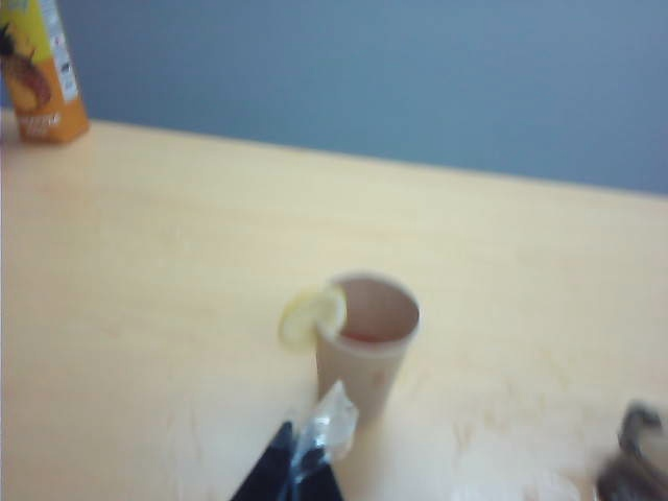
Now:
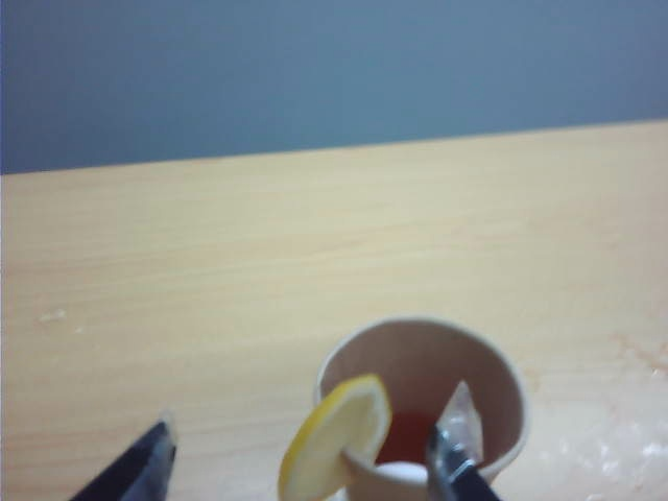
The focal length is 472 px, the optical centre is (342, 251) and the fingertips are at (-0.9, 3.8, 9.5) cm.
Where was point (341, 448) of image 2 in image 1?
[315, 322]
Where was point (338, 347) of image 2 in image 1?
[333, 280]
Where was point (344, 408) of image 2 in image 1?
[320, 299]
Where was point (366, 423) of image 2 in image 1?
[331, 315]
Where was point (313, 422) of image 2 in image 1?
[303, 299]
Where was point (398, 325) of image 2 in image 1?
[370, 280]
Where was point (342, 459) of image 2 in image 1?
[314, 330]
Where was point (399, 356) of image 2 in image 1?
[368, 299]
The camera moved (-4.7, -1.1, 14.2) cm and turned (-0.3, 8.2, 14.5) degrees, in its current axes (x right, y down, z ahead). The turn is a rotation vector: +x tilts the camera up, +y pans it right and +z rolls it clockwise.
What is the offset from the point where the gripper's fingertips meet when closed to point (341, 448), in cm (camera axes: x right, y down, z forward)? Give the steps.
Same point in image 1: (315, 322)
Lens distortion: small
With the camera's turn undone = (315, 322) rotated by (0.3, -8.2, -14.5) degrees = (266, 334)
Shift in y = 334 - 448 = -114 px
Pixels from centre = 334 - 251 = 83 px
Depth = (focal length * move down - pixels from centre * move ahead) / shift = (472 * (-1.1) - 83 * 14.2) / (-114) = (-519.2 - 1178.6) / (-114) = -1697.8 / (-114) = 14.9 cm
Right of the camera = (x - centre x) * depth / focal length = (341 - 342) * 14.9 / 472 = 0.0 cm
Down from the camera = (y - centre y) * depth / focal length = (448 - 251) * 14.9 / 472 = 6.2 cm
From the fingertips = (right, down, depth) - fingertips = (0.0, 6.2, 14.9) - (-0.9, 3.8, 9.5) = (0.9, 2.4, 5.4) cm
If I closed now, would that point be between the fingertips? no
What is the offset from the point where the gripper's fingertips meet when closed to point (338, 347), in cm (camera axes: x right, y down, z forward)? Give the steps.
Same point in image 1: (333, 280)
Lens distortion: small
With the camera's turn undone = (333, 280) rotated by (0.3, -8.2, -14.5) degrees = (273, 288)
Shift in x = 273 - 338 = -65 px
Pixels from centre = 273 - 342 = -69 px
Depth = (focal length * move right - pixels from centre * move ahead) / shift = (472 * (-4.7) - (-69) * 14.2) / (-65) = (-2218.4 - (-979.8)) / (-65) = -1238.6 / (-65) = 19.1 cm
Right of the camera = (x - centre x) * depth / focal length = (338 - 342) * 19.1 / 472 = -0.2 cm
Down from the camera = (y - centre y) * depth / focal length = (347 - 251) * 19.1 / 472 = 3.9 cm
From the fingertips = (right, down, depth) - fingertips = (-0.2, 3.9, 19.1) - (-0.9, 3.8, 9.5) = (0.7, 0.1, 9.6) cm
If I closed now, would that point be between the fingertips? no
